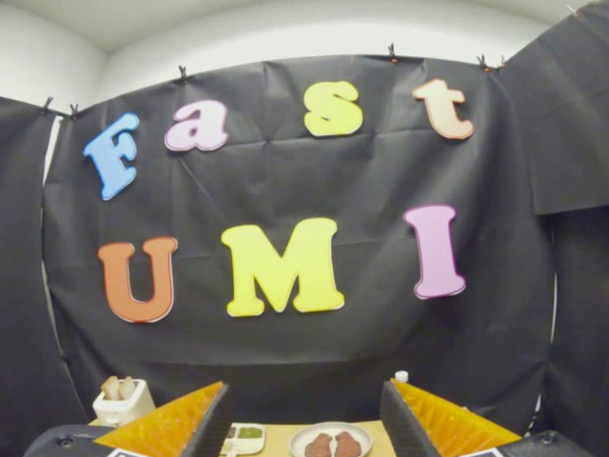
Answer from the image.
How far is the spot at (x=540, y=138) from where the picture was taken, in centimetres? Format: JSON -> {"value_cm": 80.8}
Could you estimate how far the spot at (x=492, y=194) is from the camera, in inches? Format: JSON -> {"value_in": 35.3}
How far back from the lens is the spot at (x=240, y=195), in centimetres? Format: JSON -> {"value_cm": 94.4}
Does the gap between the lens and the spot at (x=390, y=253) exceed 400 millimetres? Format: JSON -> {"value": true}
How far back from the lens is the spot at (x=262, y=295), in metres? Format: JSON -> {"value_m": 0.892}
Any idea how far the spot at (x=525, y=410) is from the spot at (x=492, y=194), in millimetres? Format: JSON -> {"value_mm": 905}
